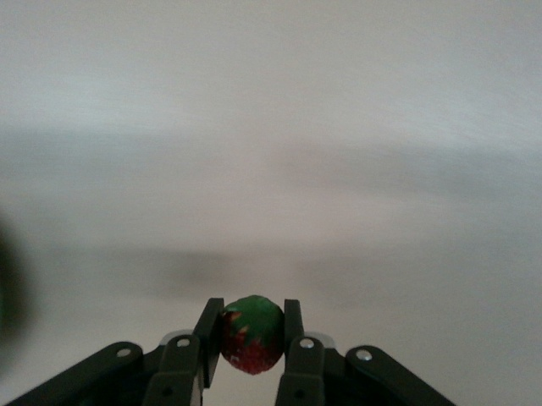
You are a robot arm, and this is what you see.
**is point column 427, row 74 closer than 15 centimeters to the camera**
nope

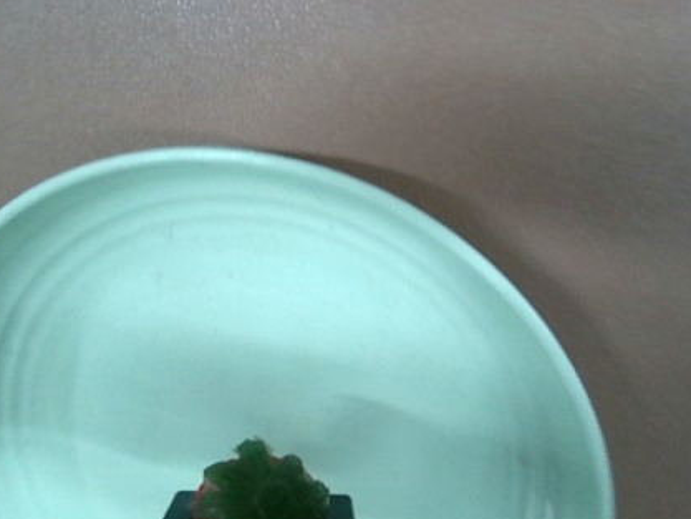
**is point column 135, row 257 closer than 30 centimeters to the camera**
yep

